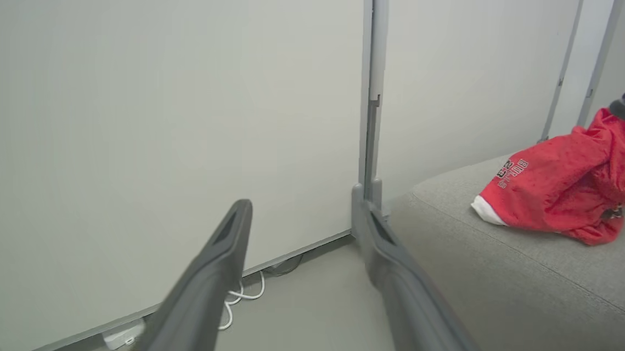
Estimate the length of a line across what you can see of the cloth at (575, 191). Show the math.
Real size: about 17.1 cm
Edge pixels: (548, 140), (602, 243)
Apparent size = sqrt((602 - 548)^2 + (243 - 140)^2) = 116 px
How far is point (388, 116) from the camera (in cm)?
80.7
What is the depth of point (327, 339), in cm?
64.2
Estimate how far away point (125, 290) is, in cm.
61.0
